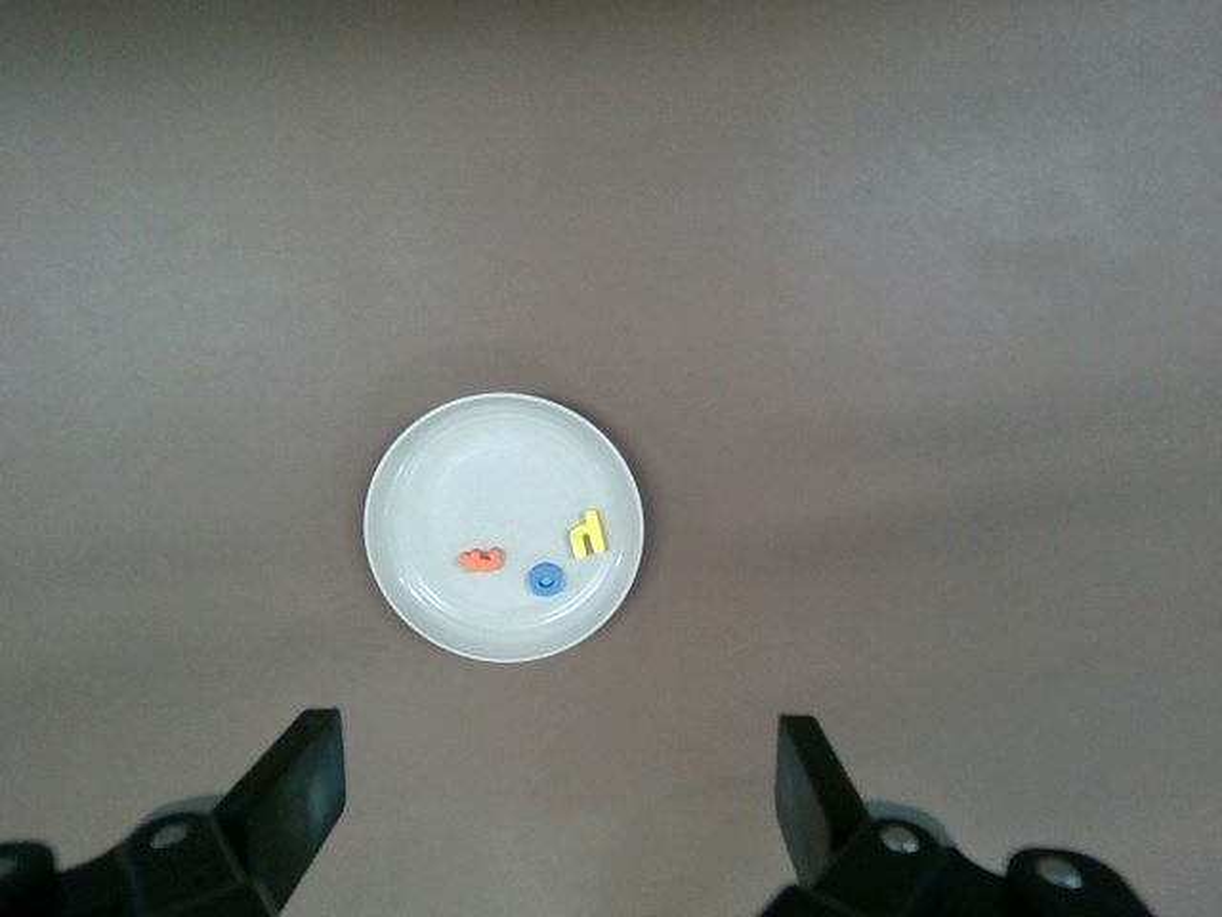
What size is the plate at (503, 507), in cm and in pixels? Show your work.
Physical span ≈ 19.7 cm
Opposite edges: (365, 528), (642, 528)
Span in the image = 642 − 365 = 277 px
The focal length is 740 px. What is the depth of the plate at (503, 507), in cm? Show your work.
Distance from the camera = focal length × physical span / span in the image = 740 × 19.7 / 277 = 52.6 cm
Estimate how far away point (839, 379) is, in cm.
54.0
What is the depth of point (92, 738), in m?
0.566
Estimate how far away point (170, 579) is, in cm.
54.6
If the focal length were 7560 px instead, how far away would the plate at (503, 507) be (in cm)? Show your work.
Distance from the camera = focal length × physical span / span in the image = 7560 × 19.7 / 277 = 537.7 cm
